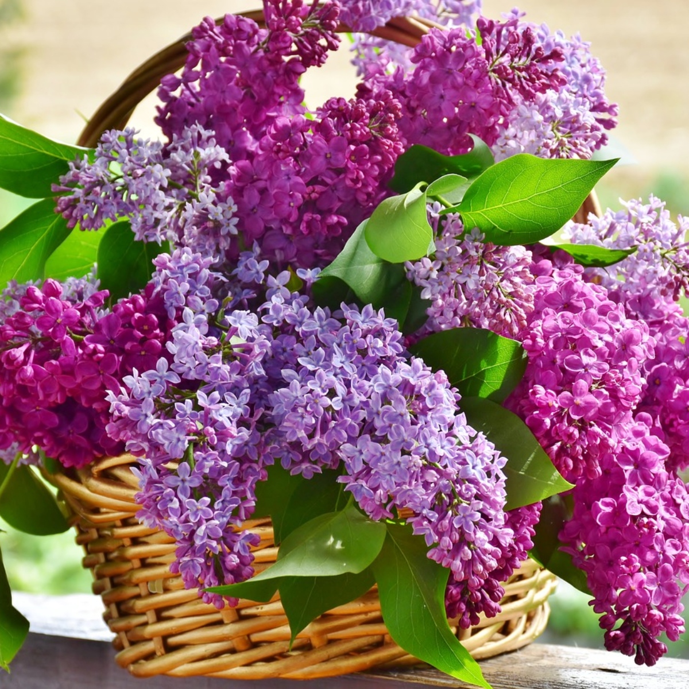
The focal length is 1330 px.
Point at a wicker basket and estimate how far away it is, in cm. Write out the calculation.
Location: (246, 627)
Opposite edges: (84, 565), (525, 644)
Apparent size = √((525 - 84)² + (644 - 565)²) = 448 px
True size ≈ 29.3 cm
Distance = focal length × true size / apparent size = 1330 × 29.3 / 448 = 87.0 cm
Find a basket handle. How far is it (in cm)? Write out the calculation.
Location: (175, 59)
Opposite edges: (82, 131), (432, 23)
Apparent size = √((432 - 82)² + (131 - 23)²) = 366 px
True size ≈ 27.0 cm
Distance = focal length × true size / apparent size = 1330 × 27.0 / 366 = 98.1 cm
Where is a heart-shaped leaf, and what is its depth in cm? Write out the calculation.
Location: (318, 552)
Opposite edges: (209, 590), (384, 524)
Apparent size = √((384 - 209)² + (590 - 524)²) = 187 px
True size ≈ 10.5 cm
Distance = focal length × true size / apparent size = 1330 × 10.5 / 187 = 74.7 cm
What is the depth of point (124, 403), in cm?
74.5
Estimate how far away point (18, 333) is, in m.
0.793
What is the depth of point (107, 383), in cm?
78.2
